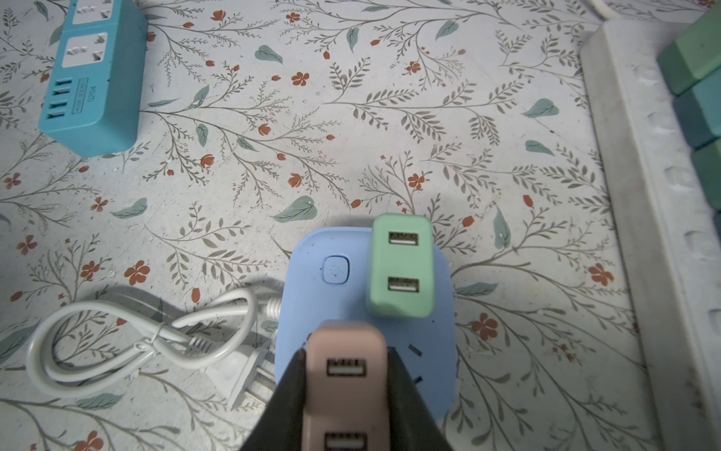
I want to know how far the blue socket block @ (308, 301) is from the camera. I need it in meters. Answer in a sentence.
Relative to the camera, the blue socket block @ (308, 301) sits at a depth of 0.145 m.
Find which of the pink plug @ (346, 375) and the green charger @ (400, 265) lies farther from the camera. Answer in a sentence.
Comparing the green charger @ (400, 265) and the pink plug @ (346, 375), the more distant object is the green charger.
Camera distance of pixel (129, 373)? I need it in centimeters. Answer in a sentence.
From the viewpoint of this photo, pixel (129, 373) is 15.9 cm away.
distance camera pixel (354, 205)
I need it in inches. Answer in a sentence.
The camera is separated from pixel (354, 205) by 7.7 in.
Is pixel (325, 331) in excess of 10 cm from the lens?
no
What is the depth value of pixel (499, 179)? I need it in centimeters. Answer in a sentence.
Looking through the camera, pixel (499, 179) is about 20.0 cm away.
